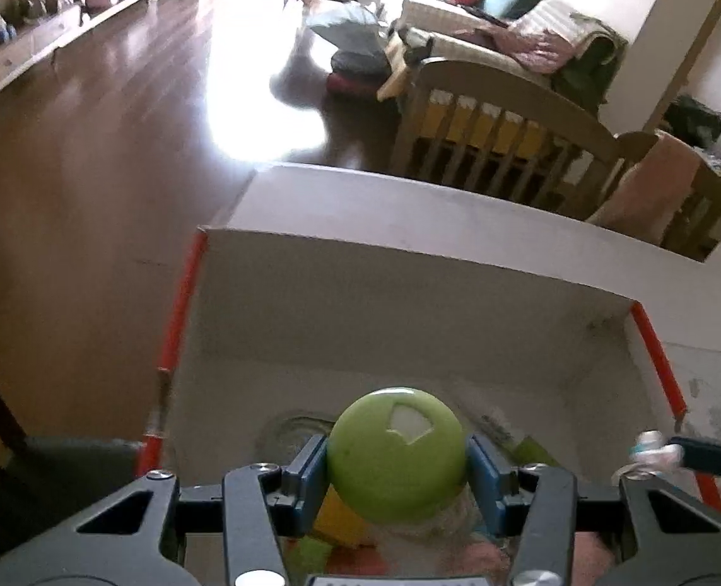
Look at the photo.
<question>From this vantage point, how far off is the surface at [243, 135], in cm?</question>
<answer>198.3 centimeters.</answer>
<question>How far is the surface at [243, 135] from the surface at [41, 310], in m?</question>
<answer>1.180 meters.</answer>
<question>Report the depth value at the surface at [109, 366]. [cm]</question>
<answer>110.8 centimeters.</answer>
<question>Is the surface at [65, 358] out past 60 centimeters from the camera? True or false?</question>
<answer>True.</answer>
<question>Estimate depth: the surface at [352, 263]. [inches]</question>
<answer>10.0 inches.</answer>
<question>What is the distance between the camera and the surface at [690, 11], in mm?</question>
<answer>1439 millimeters.</answer>
